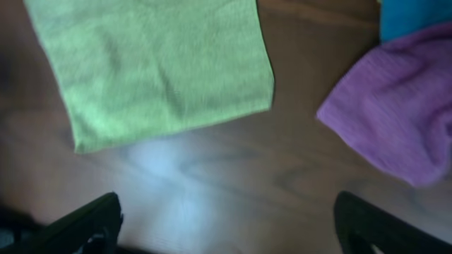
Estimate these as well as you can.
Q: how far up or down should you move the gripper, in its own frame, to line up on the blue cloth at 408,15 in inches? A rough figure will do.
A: 3 up
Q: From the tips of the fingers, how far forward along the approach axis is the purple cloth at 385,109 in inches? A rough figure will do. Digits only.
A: 7
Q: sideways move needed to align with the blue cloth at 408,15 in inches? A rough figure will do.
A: 8 right
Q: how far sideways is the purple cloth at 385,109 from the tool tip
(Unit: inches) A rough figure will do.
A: 7 right
